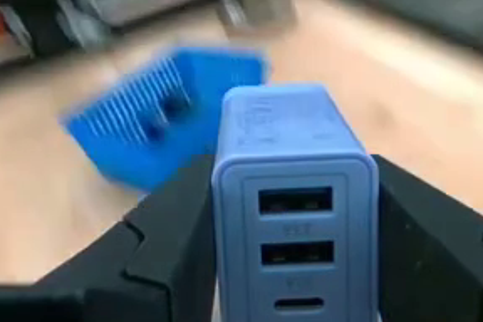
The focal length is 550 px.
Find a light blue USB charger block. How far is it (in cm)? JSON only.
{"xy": [296, 223], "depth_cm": 8.5}
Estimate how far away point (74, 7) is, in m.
0.719
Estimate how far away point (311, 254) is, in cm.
8.6
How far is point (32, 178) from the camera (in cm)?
48.6
